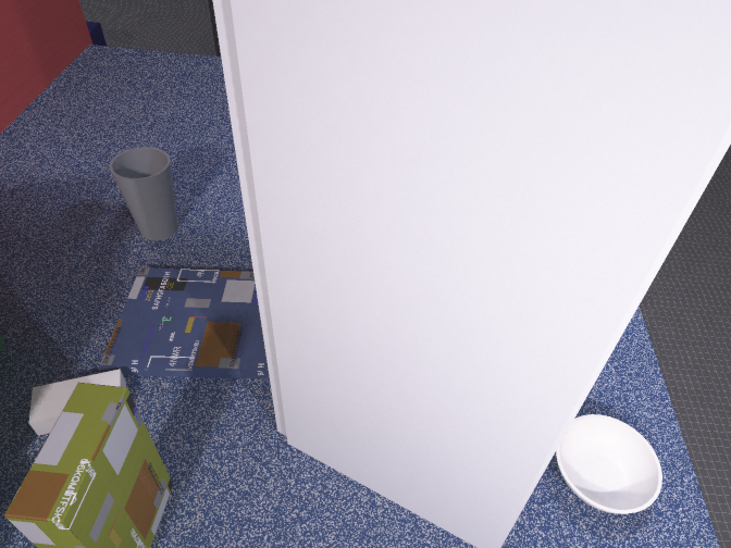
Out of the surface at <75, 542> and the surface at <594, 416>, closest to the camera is the surface at <75, 542>.
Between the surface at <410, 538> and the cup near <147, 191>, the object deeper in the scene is the cup near <147, 191>.
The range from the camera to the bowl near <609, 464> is 53.0 cm.
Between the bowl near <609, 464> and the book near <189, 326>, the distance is 44.5 cm.
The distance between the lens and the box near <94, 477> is 36.9 cm.
